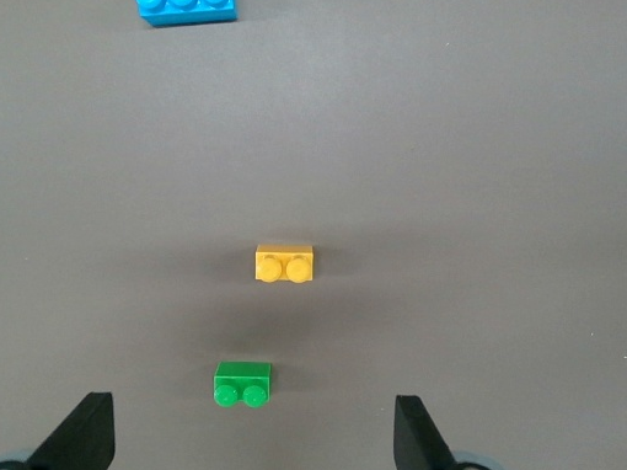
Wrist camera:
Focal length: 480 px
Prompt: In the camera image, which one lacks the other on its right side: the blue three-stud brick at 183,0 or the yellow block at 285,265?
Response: the yellow block

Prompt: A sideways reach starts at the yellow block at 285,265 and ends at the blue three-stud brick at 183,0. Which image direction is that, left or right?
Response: left

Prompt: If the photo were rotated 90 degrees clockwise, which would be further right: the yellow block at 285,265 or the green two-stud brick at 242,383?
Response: the yellow block

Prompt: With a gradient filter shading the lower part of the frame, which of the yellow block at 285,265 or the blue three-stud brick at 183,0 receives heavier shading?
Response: the yellow block

